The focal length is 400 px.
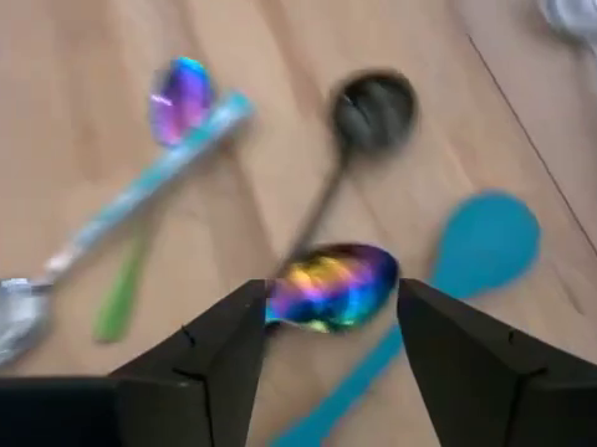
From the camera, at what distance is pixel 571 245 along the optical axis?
180 millimetres

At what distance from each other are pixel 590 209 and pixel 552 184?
0.019 metres

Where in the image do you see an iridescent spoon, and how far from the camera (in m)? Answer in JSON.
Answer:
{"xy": [332, 286], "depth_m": 0.170}

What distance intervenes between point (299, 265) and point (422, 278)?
55 millimetres

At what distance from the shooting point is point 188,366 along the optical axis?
0.196 ft

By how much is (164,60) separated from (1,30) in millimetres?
115

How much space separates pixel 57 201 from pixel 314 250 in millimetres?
136

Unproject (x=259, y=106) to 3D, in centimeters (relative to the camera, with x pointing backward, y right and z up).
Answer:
(-21.7, -2.1, 6.3)

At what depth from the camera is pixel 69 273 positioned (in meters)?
0.191

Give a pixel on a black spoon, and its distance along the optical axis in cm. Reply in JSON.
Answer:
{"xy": [372, 111], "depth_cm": 19.8}

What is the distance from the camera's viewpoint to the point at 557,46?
215 mm

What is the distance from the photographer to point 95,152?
214 mm

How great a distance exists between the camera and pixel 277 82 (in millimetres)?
221

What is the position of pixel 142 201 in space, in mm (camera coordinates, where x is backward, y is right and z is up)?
(-201, -79, 11)

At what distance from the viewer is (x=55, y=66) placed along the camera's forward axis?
0.236 meters

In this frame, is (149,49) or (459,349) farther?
(149,49)

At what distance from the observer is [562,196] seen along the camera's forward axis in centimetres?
18.7

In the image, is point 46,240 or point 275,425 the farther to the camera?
point 46,240

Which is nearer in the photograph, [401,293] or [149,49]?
[401,293]

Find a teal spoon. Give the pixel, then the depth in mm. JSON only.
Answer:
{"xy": [486, 243], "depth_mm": 179}
